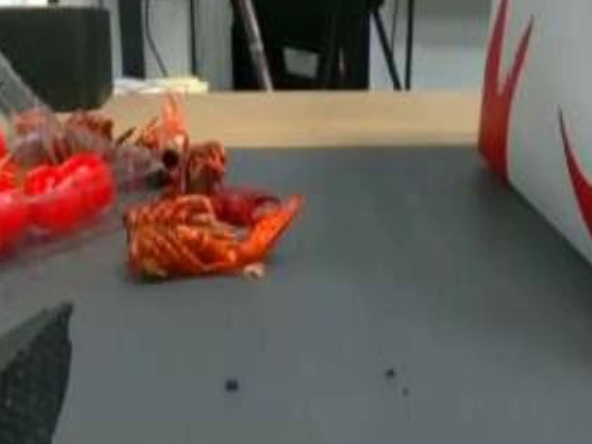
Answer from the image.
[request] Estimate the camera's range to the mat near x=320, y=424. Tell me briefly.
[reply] About 9.1 in.
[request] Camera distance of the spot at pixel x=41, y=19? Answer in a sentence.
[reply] It's 26.6 in away.
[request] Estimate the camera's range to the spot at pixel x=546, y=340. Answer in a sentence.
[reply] The spot at pixel x=546, y=340 sits about 11.1 in away.
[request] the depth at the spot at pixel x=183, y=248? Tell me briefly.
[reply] Approximately 12.9 in.
